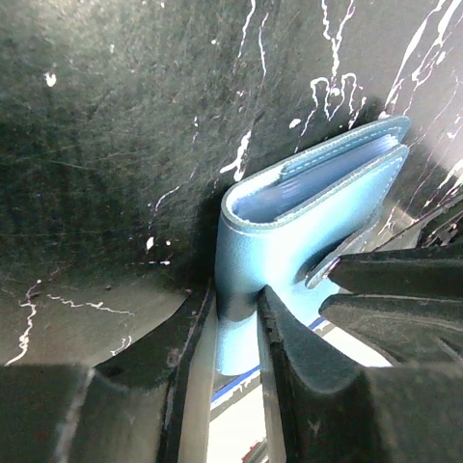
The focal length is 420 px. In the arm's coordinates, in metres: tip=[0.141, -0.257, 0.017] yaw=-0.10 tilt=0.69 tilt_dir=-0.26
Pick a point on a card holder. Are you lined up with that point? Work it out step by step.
Card holder: pixel (306, 202)
Going straight down, the gripper lands at: (233, 285)
Error right in the picture ≈ 0.020 m
Error up in the picture ≈ 0.039 m
Picture right, in the arm's axes = (cos(yaw), sin(yaw)) = (cos(-0.10), sin(-0.10)) = (0.995, -0.100)
Picture up, in the arm's axes = (-sin(yaw), cos(yaw)) = (0.100, 0.995)
Move = error right * picture right + error up * picture up = 0.020 * (0.995, -0.100) + 0.039 * (0.100, 0.995) = (0.024, 0.037) m
Goal = tip + move = (0.141, -0.257) + (0.024, 0.037) = (0.165, -0.220) m
Distance to move = sqrt(0.024^2 + 0.037^2) = 0.044 m
Lined up (within 0.02 m)? 0.044 >= 0.02, so no
